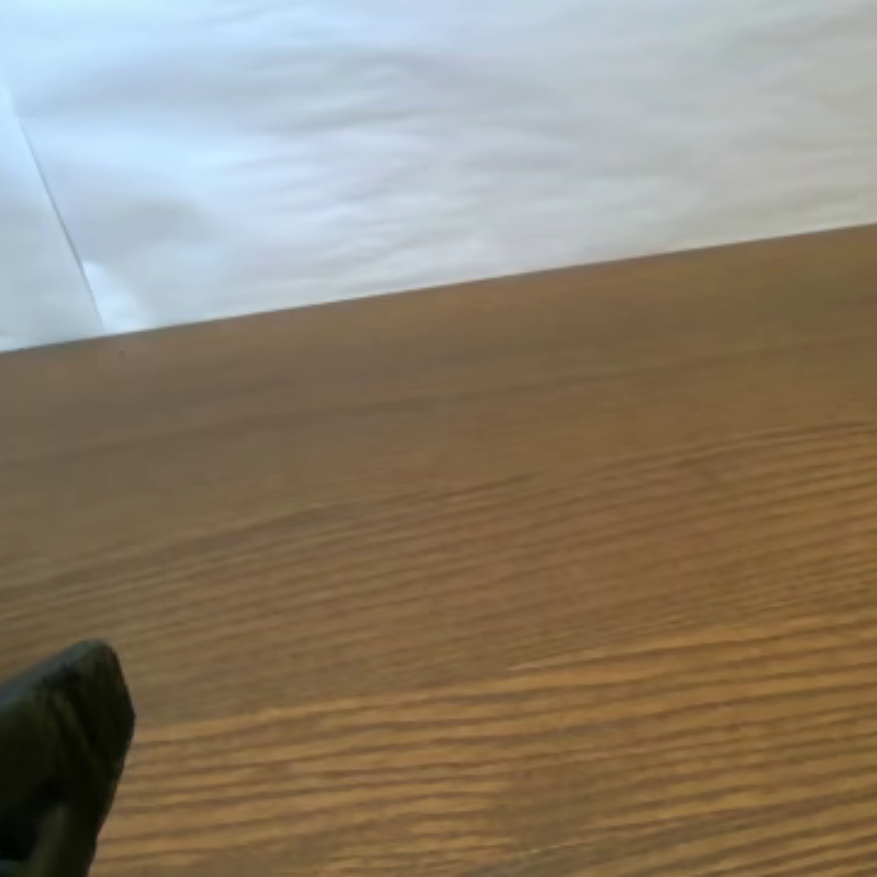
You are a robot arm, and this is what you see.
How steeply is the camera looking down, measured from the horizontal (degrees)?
33 degrees
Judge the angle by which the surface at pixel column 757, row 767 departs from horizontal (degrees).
0 degrees
